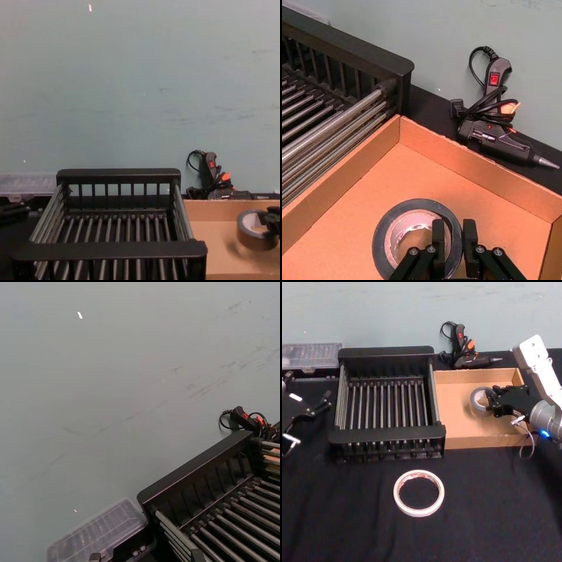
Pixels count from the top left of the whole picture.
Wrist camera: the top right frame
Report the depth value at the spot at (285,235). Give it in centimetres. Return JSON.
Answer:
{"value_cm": 20.2}
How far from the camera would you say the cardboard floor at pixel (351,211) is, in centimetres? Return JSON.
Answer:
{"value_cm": 24.1}
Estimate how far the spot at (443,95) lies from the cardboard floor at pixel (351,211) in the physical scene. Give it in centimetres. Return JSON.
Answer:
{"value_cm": 21.7}
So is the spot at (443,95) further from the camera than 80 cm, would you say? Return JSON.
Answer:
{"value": false}
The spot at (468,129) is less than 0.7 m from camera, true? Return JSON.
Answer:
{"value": true}
